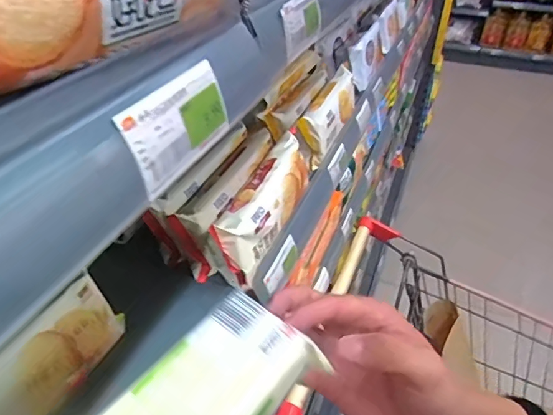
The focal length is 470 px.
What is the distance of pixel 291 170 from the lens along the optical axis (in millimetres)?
533

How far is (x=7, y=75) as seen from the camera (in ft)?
0.576

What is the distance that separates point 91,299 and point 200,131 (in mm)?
201

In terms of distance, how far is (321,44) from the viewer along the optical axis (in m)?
0.838

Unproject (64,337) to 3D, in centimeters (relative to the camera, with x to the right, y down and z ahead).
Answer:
(-15.8, 9.6, 34.8)

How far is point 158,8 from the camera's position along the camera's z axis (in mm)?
236

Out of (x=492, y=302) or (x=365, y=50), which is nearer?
(x=365, y=50)

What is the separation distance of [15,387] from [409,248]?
821mm

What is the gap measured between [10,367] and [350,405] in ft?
0.761

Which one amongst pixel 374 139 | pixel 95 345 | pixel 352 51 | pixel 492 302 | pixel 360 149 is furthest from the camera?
pixel 374 139

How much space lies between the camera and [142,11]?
0.740 ft

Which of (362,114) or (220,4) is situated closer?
(220,4)

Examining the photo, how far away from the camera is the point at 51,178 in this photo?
21.6 cm

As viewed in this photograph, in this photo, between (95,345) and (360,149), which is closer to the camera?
(95,345)

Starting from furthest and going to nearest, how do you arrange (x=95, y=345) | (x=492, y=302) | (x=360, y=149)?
(x=360, y=149), (x=492, y=302), (x=95, y=345)

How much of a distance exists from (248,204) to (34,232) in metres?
0.259

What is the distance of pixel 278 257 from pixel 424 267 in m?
0.586

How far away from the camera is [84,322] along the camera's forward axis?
36.8 cm

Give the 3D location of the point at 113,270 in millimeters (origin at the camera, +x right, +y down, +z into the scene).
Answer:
(-165, 63, 474)

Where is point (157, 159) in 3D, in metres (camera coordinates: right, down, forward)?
(-0.054, -0.022, 0.214)

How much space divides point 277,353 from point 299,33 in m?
0.249

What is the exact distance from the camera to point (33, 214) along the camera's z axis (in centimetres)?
21.2

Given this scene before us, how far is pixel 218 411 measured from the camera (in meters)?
0.240
